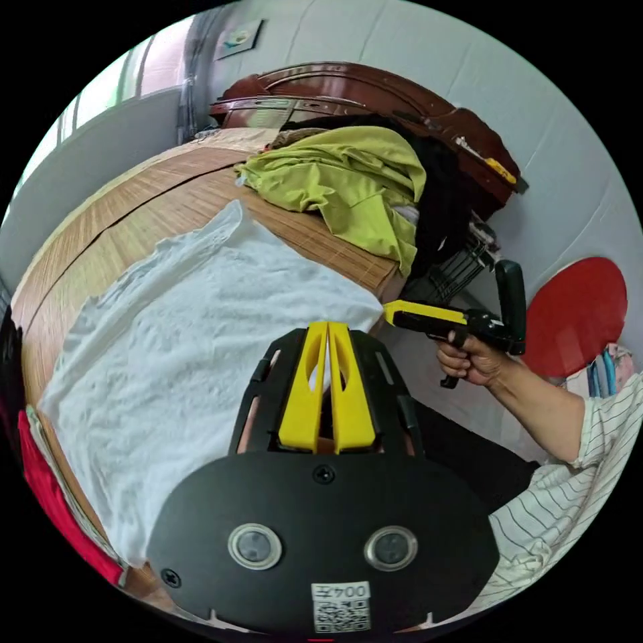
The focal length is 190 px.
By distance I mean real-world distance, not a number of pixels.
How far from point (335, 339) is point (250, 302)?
0.782 feet

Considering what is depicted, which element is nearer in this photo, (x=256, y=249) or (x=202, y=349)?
(x=202, y=349)

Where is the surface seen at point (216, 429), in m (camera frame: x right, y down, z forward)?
(-0.141, 0.135, 0.205)

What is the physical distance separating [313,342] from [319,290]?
0.237m

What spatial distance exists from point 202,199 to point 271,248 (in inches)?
15.57

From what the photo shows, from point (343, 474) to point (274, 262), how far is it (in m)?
0.355

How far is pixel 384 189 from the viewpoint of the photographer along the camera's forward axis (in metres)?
0.473

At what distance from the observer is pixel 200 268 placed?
1.041ft

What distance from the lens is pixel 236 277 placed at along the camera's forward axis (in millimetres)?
320

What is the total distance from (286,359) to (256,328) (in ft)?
0.697

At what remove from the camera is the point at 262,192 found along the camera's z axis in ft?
1.496

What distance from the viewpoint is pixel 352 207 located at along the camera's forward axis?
461 millimetres

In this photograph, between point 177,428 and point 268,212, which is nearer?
point 177,428

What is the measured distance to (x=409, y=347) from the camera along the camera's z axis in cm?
113.0

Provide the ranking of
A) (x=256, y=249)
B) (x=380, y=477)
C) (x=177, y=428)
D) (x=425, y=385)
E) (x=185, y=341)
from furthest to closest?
(x=425, y=385) > (x=256, y=249) > (x=185, y=341) > (x=177, y=428) > (x=380, y=477)

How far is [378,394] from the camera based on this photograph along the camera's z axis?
7.5cm

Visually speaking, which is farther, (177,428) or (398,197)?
(398,197)

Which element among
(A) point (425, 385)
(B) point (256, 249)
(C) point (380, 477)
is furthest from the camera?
(A) point (425, 385)

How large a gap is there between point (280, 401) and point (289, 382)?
11 mm

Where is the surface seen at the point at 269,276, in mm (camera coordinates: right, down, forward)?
(-98, -93, 333)

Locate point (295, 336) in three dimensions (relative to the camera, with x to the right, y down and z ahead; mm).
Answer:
(-15, 5, 107)

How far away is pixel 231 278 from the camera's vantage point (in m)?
0.318

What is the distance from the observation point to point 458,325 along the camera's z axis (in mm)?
202
